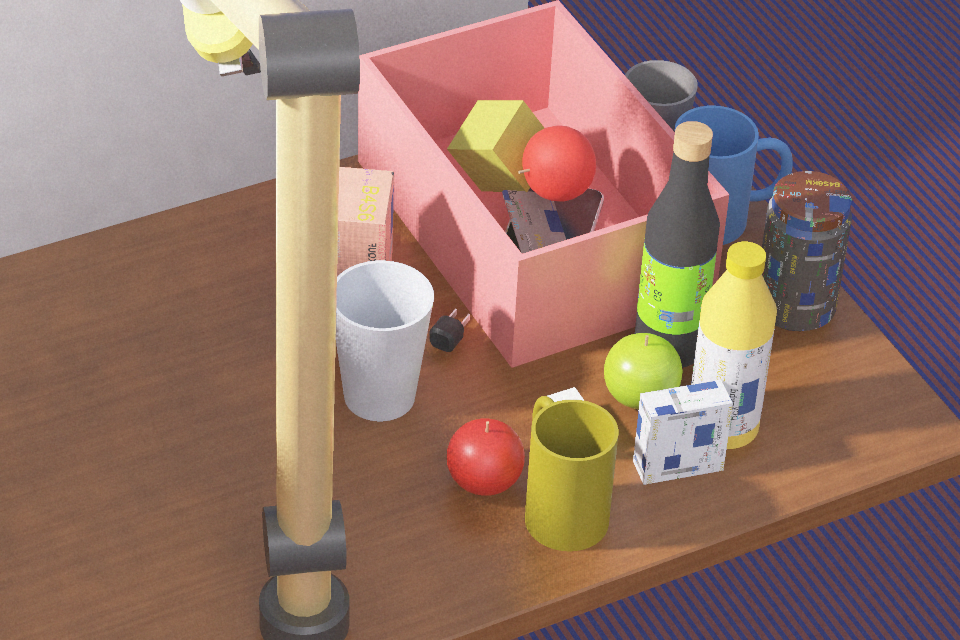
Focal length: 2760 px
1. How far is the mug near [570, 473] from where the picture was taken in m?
2.11
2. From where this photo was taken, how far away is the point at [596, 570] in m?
2.16
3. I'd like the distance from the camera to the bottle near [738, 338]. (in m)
2.18
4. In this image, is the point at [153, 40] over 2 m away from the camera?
Yes.
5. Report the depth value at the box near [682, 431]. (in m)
2.20
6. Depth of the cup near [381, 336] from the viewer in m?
2.19
